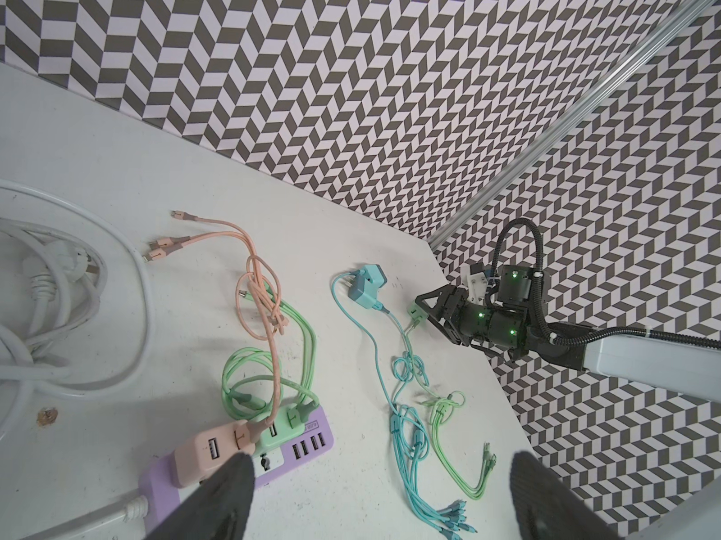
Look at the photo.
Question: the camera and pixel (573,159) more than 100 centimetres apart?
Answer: nope

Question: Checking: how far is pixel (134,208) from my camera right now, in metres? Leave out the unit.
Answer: 0.372

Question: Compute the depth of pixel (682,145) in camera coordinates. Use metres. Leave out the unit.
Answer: 0.619

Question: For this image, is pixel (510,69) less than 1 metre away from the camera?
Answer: yep

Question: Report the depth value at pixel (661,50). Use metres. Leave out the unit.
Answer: 0.667

